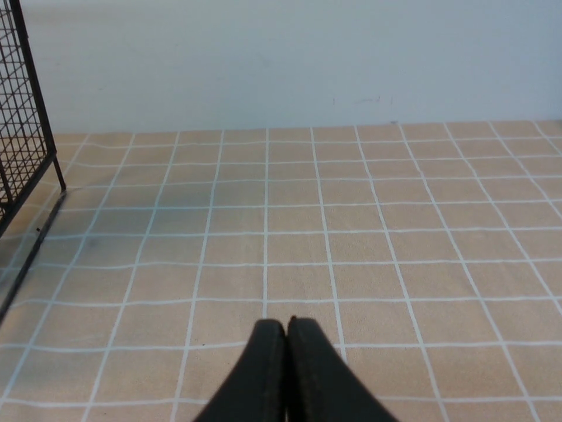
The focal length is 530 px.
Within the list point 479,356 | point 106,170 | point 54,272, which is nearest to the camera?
point 479,356

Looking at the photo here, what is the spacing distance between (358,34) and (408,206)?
0.610 feet

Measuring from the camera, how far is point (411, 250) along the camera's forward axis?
0.401 m

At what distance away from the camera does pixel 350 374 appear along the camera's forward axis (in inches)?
3.54

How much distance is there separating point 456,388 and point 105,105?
1.441ft

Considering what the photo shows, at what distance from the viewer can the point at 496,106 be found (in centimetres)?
57.6

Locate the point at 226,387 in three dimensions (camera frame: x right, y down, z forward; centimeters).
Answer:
(-0.9, 2.9, 8.5)

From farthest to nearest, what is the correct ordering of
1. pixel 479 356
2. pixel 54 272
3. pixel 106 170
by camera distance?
pixel 106 170, pixel 54 272, pixel 479 356

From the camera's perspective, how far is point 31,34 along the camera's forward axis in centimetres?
51.4

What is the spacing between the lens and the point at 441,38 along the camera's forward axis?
530mm

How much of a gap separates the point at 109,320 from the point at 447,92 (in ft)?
1.346

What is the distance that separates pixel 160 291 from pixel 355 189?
0.201 meters

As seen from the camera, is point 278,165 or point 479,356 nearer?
point 479,356

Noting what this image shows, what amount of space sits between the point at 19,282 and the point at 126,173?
0.160 meters

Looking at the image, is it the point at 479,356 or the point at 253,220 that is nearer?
the point at 479,356

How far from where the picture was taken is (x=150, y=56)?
53.0 cm

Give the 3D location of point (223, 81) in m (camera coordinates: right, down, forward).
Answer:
(-0.059, -0.133, 0.549)

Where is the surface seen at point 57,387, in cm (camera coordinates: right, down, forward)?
(-12.7, 10.1, 30.0)

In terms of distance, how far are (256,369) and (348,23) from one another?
48.0cm

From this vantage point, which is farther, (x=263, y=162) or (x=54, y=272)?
(x=263, y=162)

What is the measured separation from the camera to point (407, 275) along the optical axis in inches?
14.85

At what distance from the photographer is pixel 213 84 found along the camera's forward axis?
549mm

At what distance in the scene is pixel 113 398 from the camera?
0.959ft
